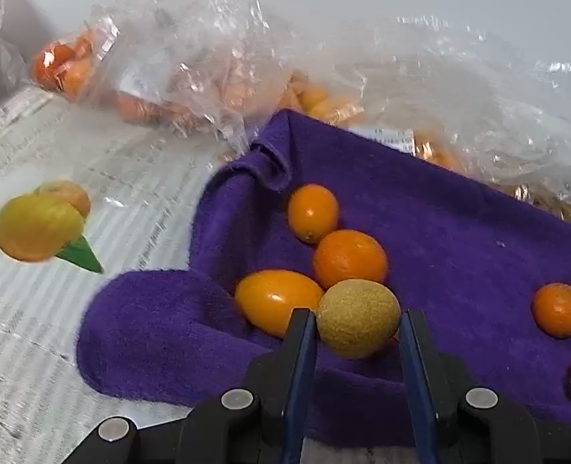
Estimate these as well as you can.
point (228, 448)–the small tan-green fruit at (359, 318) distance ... 58 millimeters
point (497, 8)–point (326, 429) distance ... 399 millimeters
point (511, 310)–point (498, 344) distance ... 39 millimeters
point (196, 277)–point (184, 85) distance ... 175 millimeters
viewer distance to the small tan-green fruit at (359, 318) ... 113 millimeters
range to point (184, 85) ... 279 millimeters
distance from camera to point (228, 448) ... 67 millimeters
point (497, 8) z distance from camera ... 325 millimeters
